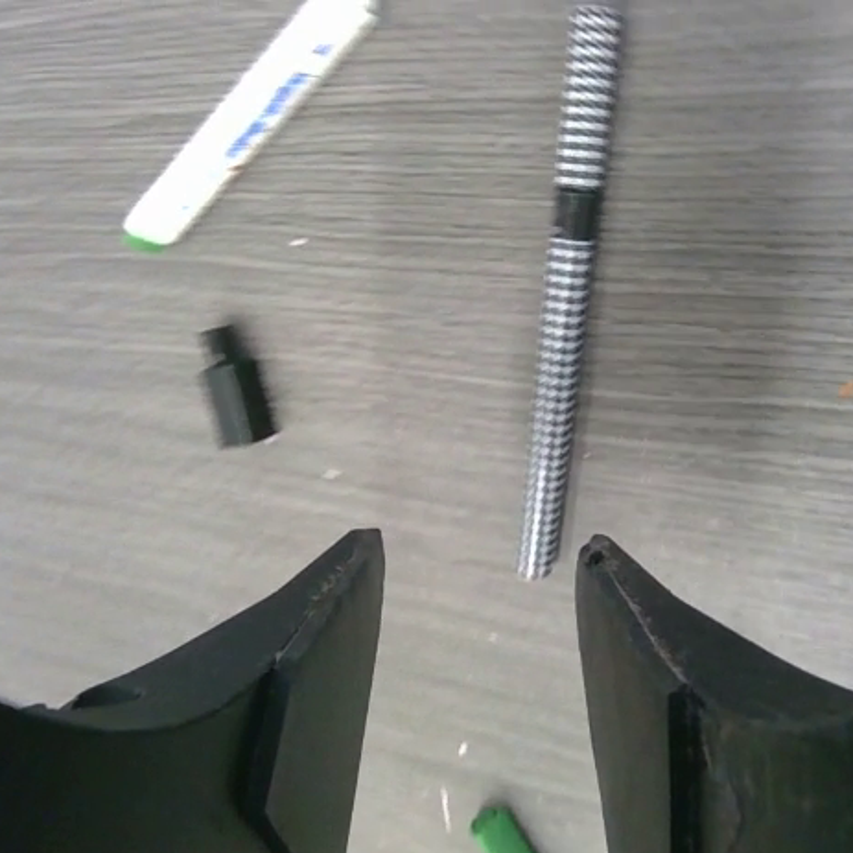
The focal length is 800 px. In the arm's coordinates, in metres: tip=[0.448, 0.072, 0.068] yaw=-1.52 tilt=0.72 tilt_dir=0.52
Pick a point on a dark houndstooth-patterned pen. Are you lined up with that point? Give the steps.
Dark houndstooth-patterned pen: pixel (549, 437)
Spot straight below the gripper: (550, 480)
Gap right in the image ~ 0.000 m
Gap up in the image ~ 0.010 m
Image right, in the arm's axes = (cos(yaw), sin(yaw)) = (cos(-1.52), sin(-1.52)) = (0.051, -0.999)
Image up, in the arm's axes = (-sin(yaw), cos(yaw)) = (0.999, 0.051)
Move = gap right * image right + gap up * image up = 0.000 * (0.051, -0.999) + 0.010 * (0.999, 0.051) = (0.010, 0.001) m
Target = tip + move = (0.448, 0.072) + (0.010, 0.001) = (0.458, 0.073) m
Distance to move = sqrt(0.010**2 + 0.001**2) = 0.010 m
Lined up (within 0.02 m)? 0.010 < 0.02, so yes
